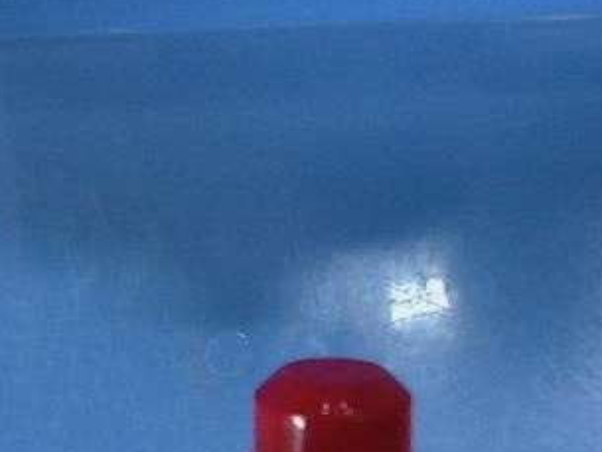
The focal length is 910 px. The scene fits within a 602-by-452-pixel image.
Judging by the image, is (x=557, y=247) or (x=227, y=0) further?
(x=557, y=247)

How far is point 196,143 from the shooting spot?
296 millimetres

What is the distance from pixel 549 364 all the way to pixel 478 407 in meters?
0.028

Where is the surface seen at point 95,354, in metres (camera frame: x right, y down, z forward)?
(-0.069, 0.043, 0.306)

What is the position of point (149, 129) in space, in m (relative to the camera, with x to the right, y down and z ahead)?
(-0.049, -0.031, 0.296)

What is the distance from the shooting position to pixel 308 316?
0.304m

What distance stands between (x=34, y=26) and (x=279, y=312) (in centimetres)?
12.1

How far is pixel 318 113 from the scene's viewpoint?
0.965 ft

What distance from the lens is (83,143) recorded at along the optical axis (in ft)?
0.973

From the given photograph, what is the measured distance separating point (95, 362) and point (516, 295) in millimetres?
142

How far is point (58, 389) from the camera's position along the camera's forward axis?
308 millimetres

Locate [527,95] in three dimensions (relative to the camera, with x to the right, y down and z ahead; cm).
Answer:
(7.2, -4.1, 29.3)

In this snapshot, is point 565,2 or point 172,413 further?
point 172,413

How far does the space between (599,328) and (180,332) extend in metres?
0.139

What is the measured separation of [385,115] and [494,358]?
8.8 cm

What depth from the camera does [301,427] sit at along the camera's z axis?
14.9cm

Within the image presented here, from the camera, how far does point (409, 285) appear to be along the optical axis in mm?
302

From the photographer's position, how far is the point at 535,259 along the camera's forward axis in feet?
0.984

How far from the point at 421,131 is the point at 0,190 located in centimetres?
13.9

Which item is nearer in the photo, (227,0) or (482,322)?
(227,0)

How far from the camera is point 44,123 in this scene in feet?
0.971
